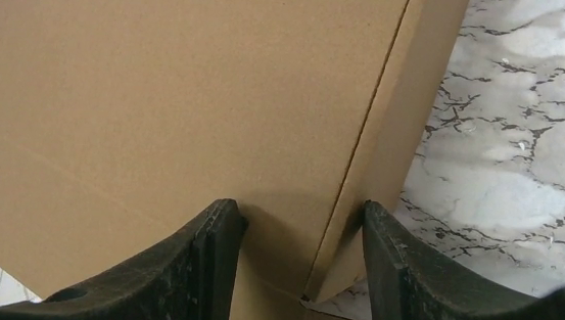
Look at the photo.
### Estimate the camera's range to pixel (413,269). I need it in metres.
0.084m

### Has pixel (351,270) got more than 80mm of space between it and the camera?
yes

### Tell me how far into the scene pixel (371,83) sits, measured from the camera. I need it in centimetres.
13.4cm

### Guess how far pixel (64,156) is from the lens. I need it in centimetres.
19.8cm

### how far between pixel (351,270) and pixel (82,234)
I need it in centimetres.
11.3cm

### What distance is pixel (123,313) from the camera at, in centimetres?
6.4cm

